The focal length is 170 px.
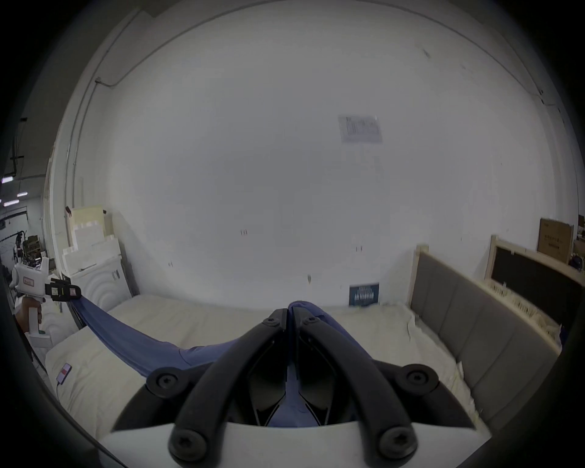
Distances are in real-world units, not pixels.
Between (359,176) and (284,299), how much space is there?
0.790m

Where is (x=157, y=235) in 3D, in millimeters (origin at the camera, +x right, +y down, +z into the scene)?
(-986, 12, 1019)

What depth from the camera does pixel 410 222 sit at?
2.612 feet

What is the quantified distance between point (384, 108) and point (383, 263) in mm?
867

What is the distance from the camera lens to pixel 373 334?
62.1cm

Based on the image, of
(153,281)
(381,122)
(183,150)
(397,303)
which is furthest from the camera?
(153,281)

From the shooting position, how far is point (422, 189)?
0.754 metres

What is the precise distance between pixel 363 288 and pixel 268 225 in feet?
2.070

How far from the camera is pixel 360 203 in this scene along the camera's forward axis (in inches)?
32.19

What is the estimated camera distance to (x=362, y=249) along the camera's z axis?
2.814ft

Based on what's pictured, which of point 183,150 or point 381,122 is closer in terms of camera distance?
point 381,122

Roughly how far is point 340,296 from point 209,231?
2.763ft

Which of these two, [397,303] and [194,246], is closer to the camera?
[397,303]

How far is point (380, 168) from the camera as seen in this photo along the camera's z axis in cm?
77.2

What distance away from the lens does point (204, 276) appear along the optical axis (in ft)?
3.305

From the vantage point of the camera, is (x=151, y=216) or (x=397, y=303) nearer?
(x=397, y=303)

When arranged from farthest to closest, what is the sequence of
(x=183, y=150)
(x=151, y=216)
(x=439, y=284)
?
(x=151, y=216)
(x=183, y=150)
(x=439, y=284)

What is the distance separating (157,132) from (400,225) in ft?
5.684

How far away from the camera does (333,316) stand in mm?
819

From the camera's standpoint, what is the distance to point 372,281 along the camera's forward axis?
880 mm

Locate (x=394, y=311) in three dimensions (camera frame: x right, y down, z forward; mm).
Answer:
(523, 397, 735)

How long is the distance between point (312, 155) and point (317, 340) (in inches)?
33.97

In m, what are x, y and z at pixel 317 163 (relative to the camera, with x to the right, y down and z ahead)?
(0.123, -0.354, 0.810)
